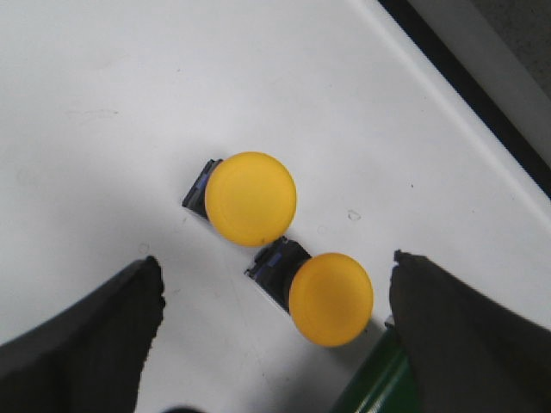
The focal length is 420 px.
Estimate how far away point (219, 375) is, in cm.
23.7
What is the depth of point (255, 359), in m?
0.244
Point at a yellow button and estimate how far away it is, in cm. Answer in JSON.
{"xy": [251, 191], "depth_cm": 17.2}
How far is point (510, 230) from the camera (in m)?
0.309
